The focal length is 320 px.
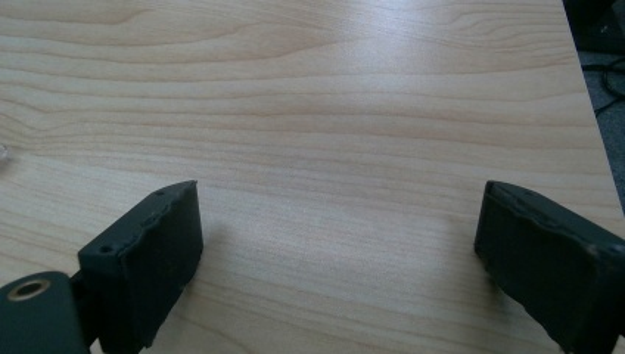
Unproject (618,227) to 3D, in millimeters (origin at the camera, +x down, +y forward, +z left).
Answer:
(16, 102, -99)

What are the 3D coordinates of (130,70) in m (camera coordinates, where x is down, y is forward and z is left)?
(-0.045, 0.136, 0.077)

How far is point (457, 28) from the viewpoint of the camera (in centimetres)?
14.8

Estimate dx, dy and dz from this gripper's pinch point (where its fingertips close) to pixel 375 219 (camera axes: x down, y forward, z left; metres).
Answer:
(0.007, -0.008, -0.012)

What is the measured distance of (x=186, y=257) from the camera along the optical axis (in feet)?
0.26

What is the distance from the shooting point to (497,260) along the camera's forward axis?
78mm

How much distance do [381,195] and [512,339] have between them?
0.05 meters

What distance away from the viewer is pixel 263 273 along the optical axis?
9.7 centimetres

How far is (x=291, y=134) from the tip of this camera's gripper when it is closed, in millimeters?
29

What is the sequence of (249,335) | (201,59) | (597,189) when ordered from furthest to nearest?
(201,59), (597,189), (249,335)

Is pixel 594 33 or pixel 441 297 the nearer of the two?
pixel 441 297

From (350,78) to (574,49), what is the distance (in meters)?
0.10

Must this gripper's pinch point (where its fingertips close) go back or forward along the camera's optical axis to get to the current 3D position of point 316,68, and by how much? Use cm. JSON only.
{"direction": "forward", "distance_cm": 2.4}

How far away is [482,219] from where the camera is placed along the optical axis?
8.3 centimetres

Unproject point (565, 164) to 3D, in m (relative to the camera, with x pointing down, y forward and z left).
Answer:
(-0.004, 0.114, -0.091)

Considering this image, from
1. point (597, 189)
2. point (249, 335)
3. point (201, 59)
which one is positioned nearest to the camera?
point (249, 335)

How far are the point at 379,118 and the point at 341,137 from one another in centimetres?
1.8

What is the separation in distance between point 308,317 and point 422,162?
2.55 inches

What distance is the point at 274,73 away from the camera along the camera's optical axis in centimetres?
13.5

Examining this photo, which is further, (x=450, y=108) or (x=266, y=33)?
(x=266, y=33)

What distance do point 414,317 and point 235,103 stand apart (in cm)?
9.8

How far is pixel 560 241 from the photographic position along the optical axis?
0.06m

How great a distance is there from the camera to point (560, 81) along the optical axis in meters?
0.13

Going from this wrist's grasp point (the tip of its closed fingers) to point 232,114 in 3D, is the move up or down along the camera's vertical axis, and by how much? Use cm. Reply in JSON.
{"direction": "up", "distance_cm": 3.1}

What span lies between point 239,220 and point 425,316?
63 millimetres

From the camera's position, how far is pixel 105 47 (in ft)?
0.47

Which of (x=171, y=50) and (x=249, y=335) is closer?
(x=249, y=335)
